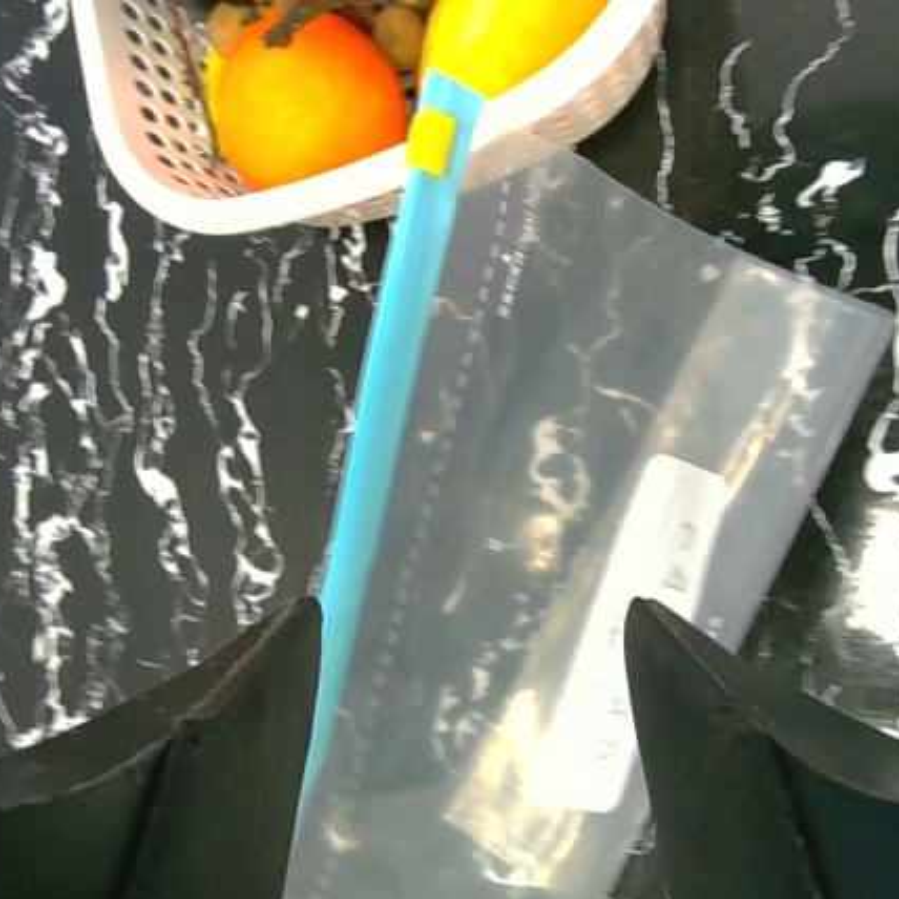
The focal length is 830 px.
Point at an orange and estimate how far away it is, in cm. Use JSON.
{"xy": [311, 106], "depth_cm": 30.8}
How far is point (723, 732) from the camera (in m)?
0.092
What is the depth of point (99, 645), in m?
0.446
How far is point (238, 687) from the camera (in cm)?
10.1
